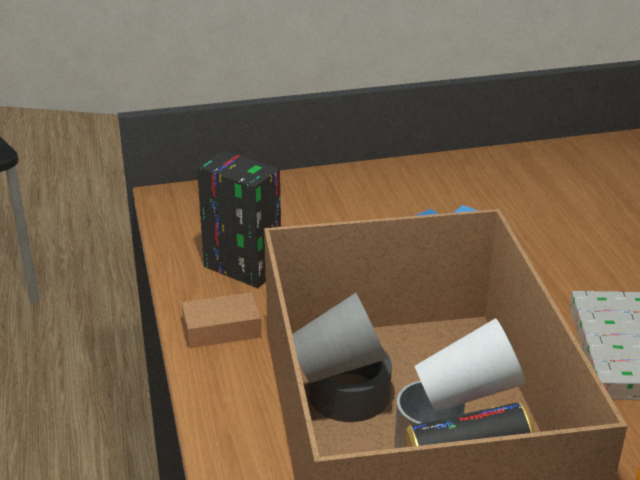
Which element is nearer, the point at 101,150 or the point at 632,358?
the point at 632,358

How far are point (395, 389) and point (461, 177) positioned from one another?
55.3 cm

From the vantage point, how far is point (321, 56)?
365.1 centimetres

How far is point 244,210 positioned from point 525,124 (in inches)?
25.30

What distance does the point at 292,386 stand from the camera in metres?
1.081

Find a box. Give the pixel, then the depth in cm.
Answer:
[221,319], 133.7 cm

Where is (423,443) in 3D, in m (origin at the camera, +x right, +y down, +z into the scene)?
(0.102, 0.201, 1.017)

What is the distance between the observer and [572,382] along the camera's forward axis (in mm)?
1093

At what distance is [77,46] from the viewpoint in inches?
148.54

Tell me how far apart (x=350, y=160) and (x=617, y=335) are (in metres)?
0.606

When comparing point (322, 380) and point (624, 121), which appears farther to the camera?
point (624, 121)

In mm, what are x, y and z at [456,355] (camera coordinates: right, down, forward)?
(145, 122, 1092)

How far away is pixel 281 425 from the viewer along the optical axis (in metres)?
1.218

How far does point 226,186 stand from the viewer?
4.554 feet

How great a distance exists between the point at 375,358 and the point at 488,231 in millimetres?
253

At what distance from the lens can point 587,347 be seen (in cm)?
130.8

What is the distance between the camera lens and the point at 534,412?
1223mm

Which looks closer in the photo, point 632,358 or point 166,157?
point 632,358
